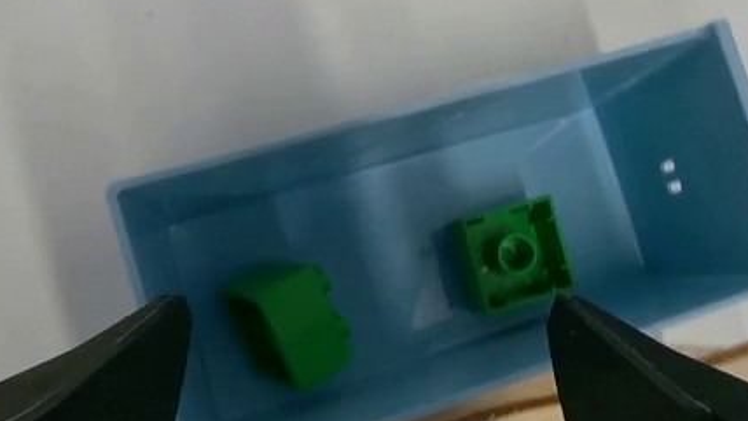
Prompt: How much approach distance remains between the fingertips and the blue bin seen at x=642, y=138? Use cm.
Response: 8.7

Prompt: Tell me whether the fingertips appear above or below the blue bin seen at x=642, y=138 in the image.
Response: below

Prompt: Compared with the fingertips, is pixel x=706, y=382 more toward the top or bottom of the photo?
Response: bottom

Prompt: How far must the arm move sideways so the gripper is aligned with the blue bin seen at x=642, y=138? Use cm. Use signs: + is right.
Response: 9.1

